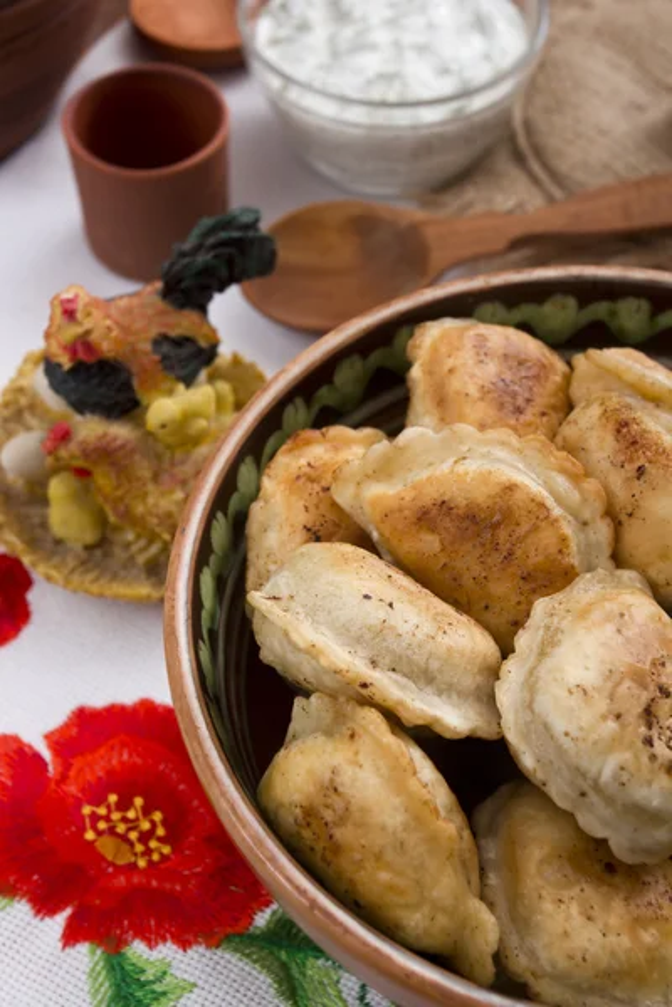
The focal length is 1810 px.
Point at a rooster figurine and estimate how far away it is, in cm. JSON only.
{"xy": [152, 323], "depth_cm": 58.5}
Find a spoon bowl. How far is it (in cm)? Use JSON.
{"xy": [340, 262], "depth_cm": 67.5}
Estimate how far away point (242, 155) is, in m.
0.747
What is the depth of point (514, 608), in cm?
45.9
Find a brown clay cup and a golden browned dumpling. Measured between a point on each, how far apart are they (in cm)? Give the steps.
Brown clay cup: at (147, 161), depth ≈ 69.7 cm
Golden browned dumpling: at (380, 831), depth ≈ 43.1 cm
Difference in the image plane ≈ 22.6 cm
Depth difference = 69.7 − 43.1 = 26.6 cm
Total distance = √(difference in the image plane² + depth difference²) = √(22.6² + 26.6²) = 34.9 cm
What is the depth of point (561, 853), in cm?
43.7
